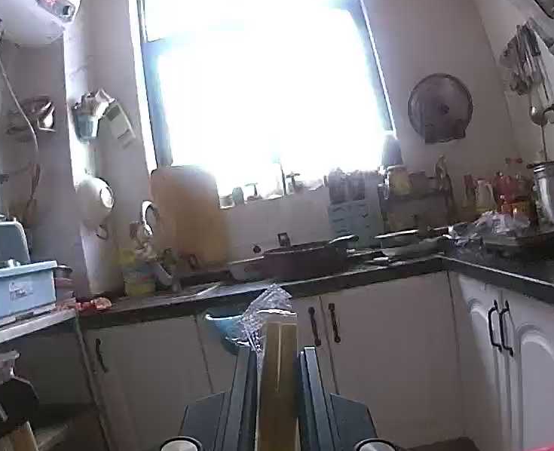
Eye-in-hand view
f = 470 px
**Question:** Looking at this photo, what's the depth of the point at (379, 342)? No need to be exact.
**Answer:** 1.4 m

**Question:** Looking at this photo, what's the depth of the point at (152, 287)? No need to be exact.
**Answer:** 2.0 m

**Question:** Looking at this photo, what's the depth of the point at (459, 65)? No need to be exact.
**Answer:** 1.9 m

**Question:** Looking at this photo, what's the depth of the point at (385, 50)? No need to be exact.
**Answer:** 2.0 m

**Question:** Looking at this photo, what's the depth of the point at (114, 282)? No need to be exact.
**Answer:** 2.0 m

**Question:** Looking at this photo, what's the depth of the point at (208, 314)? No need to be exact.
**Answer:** 1.4 m

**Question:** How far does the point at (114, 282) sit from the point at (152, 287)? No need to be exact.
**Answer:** 0.2 m

